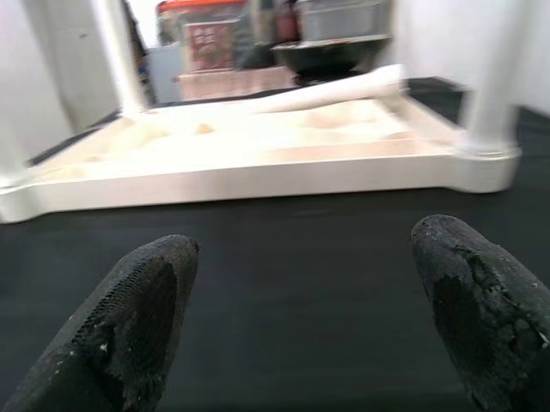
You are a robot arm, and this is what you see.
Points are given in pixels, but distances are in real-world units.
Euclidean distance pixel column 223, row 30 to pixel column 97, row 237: 1257 mm
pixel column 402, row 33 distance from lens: 997 mm
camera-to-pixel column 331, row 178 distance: 352 mm
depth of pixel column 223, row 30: 1360 mm
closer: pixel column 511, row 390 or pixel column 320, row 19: Pixel column 511, row 390
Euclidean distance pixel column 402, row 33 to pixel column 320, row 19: 253 mm
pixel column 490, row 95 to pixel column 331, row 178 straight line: 160 mm
